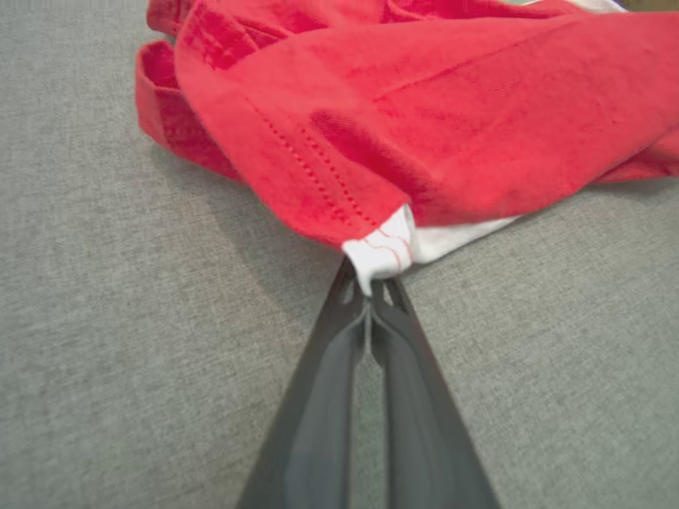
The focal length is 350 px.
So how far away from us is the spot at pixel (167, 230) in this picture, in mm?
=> Close to 105mm.
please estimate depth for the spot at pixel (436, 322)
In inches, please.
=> Around 4.2in.
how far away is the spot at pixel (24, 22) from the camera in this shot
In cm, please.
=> It's 14.5cm away.
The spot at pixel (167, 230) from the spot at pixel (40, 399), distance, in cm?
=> Looks like 5.1cm.
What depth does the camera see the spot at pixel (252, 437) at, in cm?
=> Roughly 8.5cm.
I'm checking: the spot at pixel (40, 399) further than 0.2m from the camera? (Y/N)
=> N.
